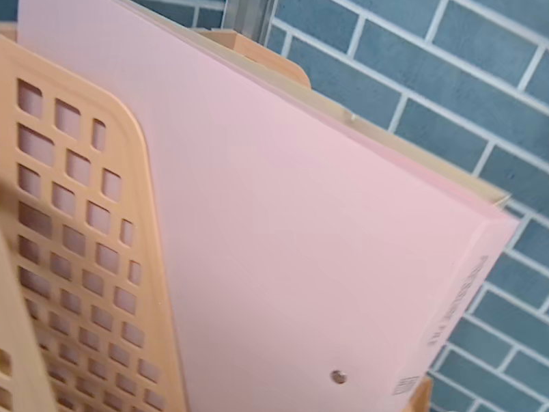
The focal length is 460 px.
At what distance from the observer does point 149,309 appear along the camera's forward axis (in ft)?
0.893

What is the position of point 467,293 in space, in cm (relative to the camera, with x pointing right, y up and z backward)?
(8.7, -3.7, -19.2)

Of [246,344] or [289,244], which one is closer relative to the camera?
[289,244]

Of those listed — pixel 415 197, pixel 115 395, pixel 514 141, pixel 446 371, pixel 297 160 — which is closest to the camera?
pixel 415 197

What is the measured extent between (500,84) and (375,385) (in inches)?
11.48

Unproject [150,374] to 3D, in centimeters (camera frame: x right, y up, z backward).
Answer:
(-7.3, -9.9, -29.4)

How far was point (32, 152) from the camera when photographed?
0.884ft

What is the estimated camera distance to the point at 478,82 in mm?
399

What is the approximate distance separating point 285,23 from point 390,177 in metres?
0.324

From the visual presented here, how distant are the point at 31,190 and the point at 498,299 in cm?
39.3

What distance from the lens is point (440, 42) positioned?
1.341ft

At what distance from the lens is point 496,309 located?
0.429m

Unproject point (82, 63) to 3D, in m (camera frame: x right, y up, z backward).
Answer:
(-0.084, 0.059, -0.248)

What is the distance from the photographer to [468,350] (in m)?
0.453

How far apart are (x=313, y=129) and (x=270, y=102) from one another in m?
0.022

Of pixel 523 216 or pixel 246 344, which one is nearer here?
pixel 246 344

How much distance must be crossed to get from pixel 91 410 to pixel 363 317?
0.216m

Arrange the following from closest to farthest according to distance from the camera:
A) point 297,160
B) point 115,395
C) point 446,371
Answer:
1. point 297,160
2. point 115,395
3. point 446,371

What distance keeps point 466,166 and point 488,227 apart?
26.8 cm

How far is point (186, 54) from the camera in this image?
0.221 m

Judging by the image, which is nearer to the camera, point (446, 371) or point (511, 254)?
point (511, 254)

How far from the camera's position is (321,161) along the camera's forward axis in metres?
0.200

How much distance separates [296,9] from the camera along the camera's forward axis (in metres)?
0.465
